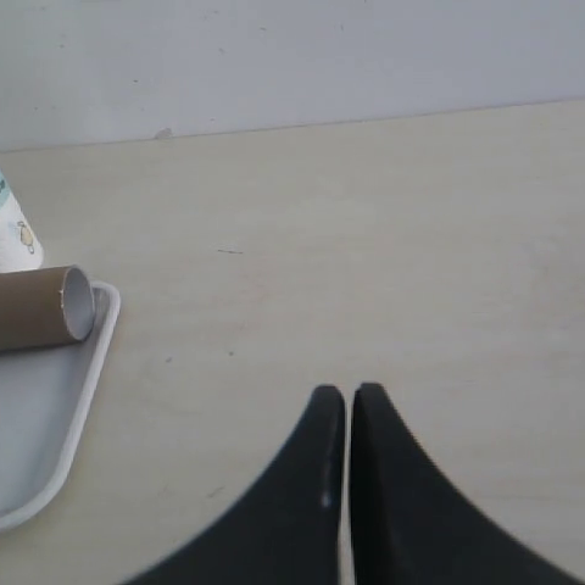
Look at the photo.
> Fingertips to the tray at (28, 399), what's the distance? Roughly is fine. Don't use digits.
Three hundred twelve millimetres
